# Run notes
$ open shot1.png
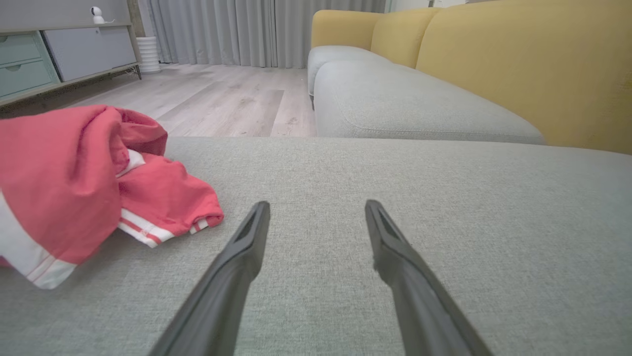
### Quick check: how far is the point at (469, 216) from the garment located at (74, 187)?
30.9 centimeters

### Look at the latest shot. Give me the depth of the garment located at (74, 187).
14.8 centimeters

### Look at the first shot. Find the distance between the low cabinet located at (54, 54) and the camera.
145.0 centimeters

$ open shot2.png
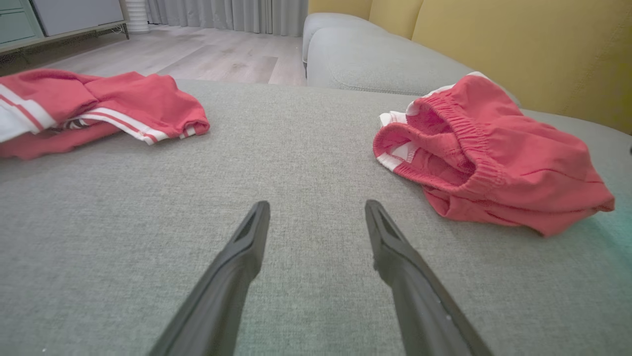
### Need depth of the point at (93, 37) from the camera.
218.8 centimeters

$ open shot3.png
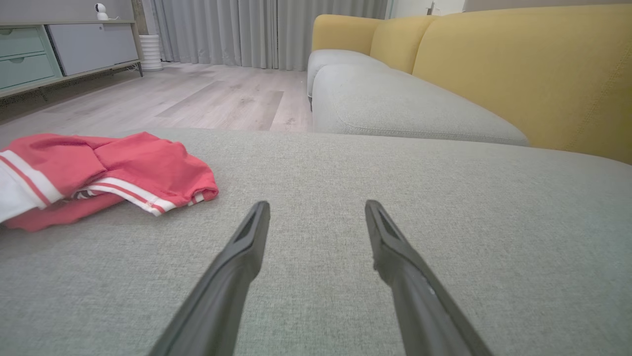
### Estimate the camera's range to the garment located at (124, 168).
21.3 centimeters

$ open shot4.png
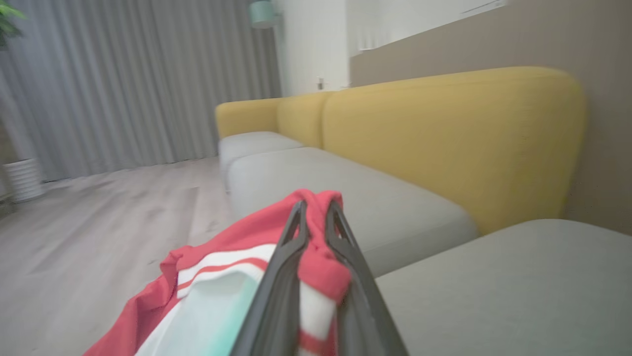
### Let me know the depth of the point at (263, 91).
336.4 centimeters

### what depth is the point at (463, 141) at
66.2 centimeters

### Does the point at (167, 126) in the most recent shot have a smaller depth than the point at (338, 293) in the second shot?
No

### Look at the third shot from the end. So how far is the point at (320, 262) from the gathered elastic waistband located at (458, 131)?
13.5 centimeters

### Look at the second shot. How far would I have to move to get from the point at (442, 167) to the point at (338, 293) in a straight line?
12.5 centimeters

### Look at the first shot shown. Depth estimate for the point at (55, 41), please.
144.1 centimeters

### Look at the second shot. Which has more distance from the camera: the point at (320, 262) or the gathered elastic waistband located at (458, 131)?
The gathered elastic waistband located at (458, 131)

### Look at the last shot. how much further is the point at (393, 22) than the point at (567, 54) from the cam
94.2 centimeters

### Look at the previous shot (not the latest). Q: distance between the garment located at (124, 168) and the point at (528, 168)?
48.9 centimeters

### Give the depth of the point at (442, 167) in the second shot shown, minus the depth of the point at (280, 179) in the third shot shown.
-8.0 centimeters

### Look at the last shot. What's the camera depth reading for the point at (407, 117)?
84.0 centimeters

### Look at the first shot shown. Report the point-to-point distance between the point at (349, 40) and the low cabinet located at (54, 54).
235.3 centimeters

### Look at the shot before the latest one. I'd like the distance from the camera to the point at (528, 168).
33.3 centimeters

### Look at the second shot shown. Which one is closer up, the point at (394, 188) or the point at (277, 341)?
The point at (277, 341)

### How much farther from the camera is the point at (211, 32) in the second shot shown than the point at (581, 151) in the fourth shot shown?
224.8 centimeters

